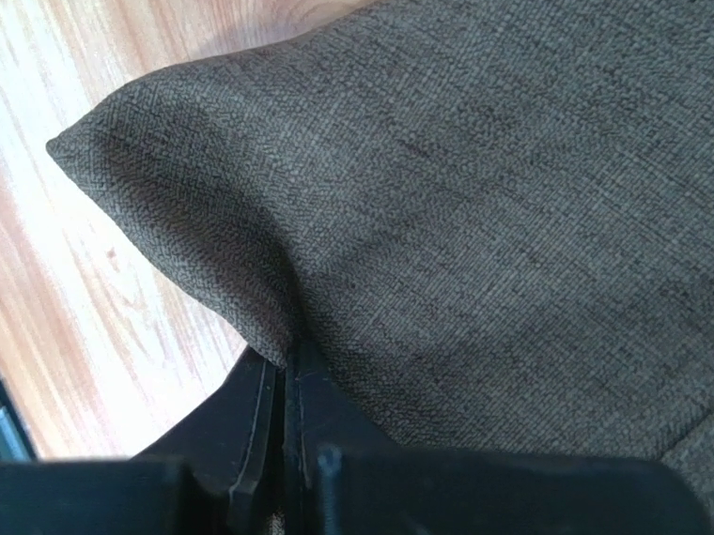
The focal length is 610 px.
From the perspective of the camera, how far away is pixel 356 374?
138 millimetres

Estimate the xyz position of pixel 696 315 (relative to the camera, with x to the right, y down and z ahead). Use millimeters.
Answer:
(60, 9, 115)

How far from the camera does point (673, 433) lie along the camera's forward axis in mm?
120

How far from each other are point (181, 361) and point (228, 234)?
0.061 m

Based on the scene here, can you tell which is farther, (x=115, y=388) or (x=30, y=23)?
(x=115, y=388)

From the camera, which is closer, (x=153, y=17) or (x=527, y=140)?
(x=527, y=140)

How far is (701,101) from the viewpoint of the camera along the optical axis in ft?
0.353

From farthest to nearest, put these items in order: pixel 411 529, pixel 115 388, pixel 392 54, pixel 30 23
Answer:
pixel 115 388 > pixel 30 23 > pixel 392 54 > pixel 411 529

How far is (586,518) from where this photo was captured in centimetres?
3.3

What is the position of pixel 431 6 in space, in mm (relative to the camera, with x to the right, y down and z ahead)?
(13, -48, 114)

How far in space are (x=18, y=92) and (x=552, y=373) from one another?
167 mm

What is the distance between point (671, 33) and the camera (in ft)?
0.348

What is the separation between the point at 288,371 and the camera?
11.4cm

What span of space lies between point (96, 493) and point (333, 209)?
0.100 metres

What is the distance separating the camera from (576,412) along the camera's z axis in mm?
125

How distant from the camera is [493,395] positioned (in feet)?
0.427

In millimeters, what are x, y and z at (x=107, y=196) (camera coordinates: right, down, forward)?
(-53, -15, 124)

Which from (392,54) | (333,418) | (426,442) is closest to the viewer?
(333,418)

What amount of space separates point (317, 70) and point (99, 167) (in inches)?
1.96

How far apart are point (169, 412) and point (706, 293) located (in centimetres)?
14.3

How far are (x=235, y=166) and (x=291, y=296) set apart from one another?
3.2 cm

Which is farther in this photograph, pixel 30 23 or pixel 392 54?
pixel 30 23

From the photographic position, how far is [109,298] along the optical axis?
17.9cm
